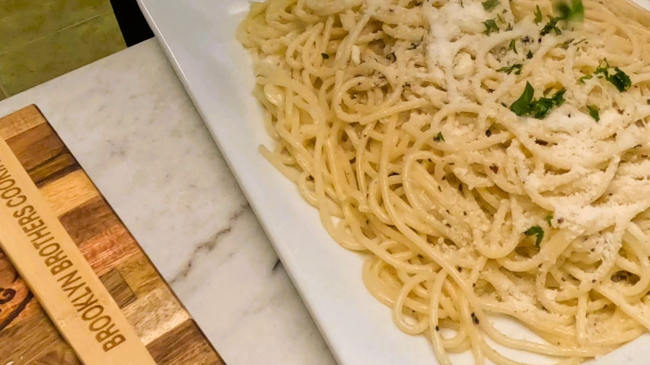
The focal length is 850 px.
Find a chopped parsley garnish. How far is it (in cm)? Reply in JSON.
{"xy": [536, 104], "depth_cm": 41.4}
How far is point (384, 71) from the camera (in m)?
0.45
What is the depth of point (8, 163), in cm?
40.9
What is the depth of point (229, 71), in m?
0.47
